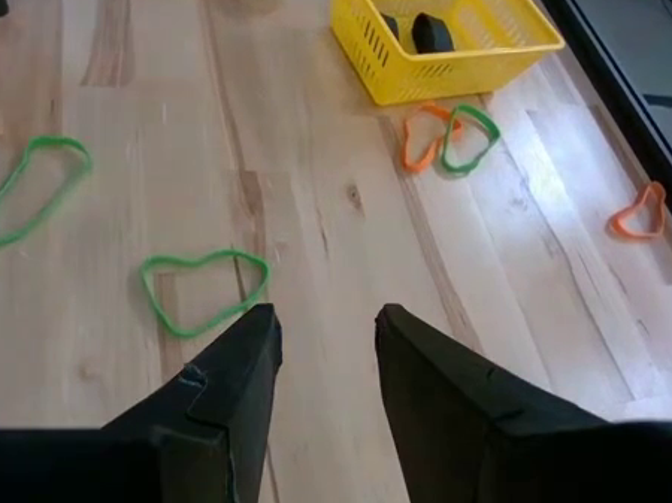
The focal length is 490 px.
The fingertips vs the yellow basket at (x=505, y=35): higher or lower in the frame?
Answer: Lower
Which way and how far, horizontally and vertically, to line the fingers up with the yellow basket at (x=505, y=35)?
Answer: 164 mm right, then 78 mm up
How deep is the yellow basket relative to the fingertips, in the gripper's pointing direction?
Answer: Around 329 mm
